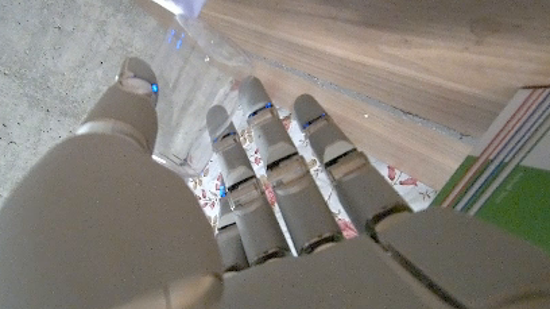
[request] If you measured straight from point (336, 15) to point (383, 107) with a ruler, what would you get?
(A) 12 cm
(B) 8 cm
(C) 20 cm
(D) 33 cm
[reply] (A) 12 cm
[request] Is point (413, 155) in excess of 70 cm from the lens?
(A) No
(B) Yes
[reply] (A) No
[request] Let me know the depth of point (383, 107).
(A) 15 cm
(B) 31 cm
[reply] (B) 31 cm
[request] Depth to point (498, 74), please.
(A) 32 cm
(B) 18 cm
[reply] (B) 18 cm
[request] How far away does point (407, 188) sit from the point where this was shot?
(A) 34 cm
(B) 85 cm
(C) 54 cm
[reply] (C) 54 cm
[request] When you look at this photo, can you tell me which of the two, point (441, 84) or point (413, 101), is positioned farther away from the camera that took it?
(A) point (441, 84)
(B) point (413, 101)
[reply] (B) point (413, 101)
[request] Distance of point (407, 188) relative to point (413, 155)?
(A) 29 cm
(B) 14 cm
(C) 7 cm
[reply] (B) 14 cm
